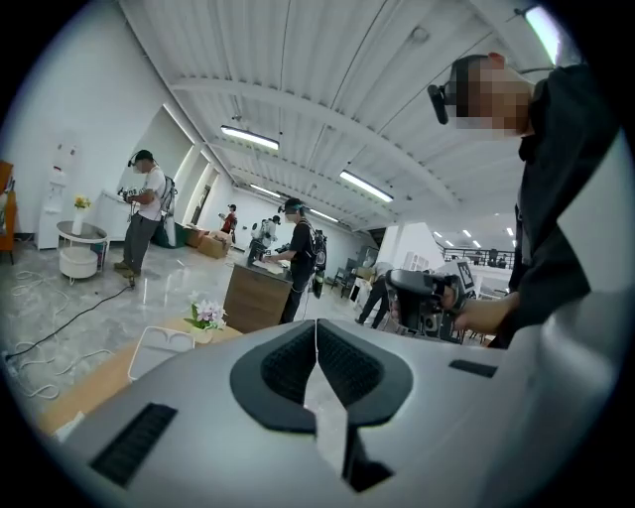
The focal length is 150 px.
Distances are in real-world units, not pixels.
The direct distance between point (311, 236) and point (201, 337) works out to 1.2 meters.
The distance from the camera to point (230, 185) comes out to 4.9 meters.
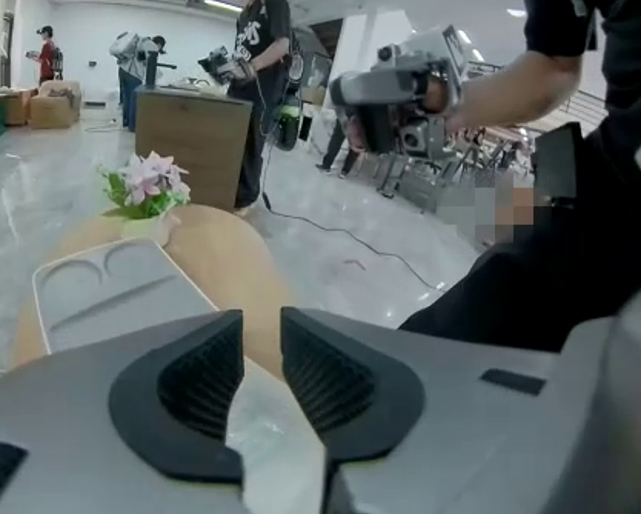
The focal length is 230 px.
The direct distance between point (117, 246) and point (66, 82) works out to 4.1 meters.
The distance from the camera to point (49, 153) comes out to 1.1 meters.
